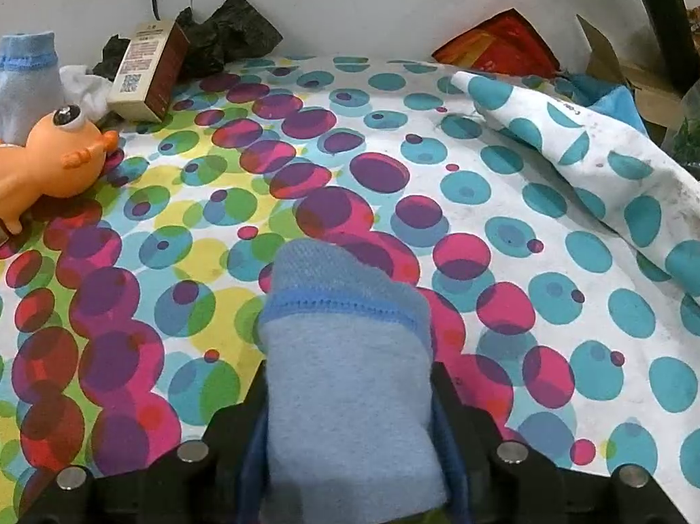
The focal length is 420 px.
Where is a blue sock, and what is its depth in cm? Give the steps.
Position in the image: (347, 338)
Opposite edges: (268, 393), (430, 390)
Span in the image = √((430 - 268)² + (393 - 390)²) = 162 px
Real span ≈ 3.8 cm
Depth = focal length × real span / span in the image = 420 × 3.8 / 162 = 9.9 cm
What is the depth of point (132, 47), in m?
0.21
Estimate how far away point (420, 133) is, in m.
0.22
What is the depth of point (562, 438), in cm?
11.3
